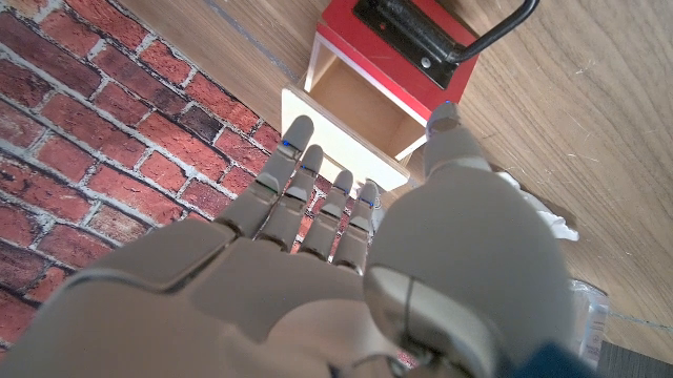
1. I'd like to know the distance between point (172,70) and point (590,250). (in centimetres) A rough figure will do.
That's roughly 86 cm.
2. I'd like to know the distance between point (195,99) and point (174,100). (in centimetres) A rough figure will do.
That's roughly 4 cm.
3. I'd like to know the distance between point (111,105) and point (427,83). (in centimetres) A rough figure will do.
That's roughly 66 cm.
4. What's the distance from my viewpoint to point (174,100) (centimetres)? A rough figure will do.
Looks like 55 cm.
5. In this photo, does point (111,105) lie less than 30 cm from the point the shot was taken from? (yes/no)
no
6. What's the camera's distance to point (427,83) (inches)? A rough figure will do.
Somewhere near 7 in.
